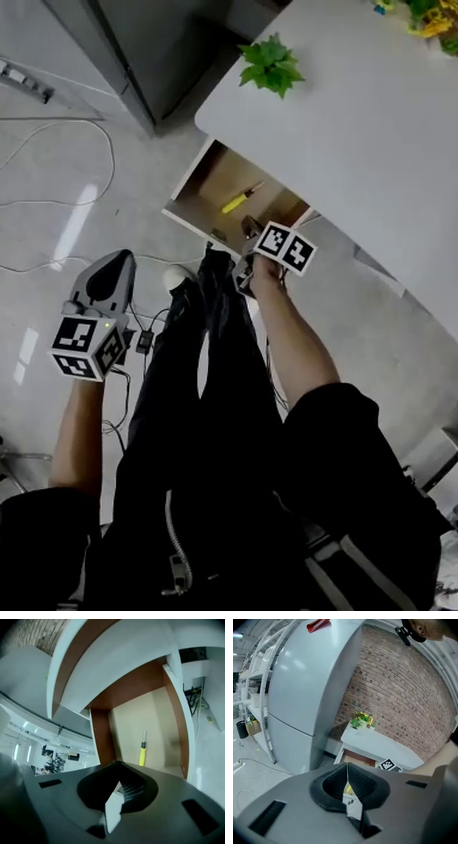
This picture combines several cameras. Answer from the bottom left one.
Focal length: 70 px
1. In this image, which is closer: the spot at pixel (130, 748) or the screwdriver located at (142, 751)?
the screwdriver located at (142, 751)
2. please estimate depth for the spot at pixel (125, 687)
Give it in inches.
6.2 inches
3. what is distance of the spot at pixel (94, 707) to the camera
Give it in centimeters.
25.8 centimeters
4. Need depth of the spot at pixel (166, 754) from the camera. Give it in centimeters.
17.2 centimeters
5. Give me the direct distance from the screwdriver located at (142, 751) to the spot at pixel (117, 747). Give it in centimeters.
12.3 centimeters
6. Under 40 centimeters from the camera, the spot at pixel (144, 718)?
yes
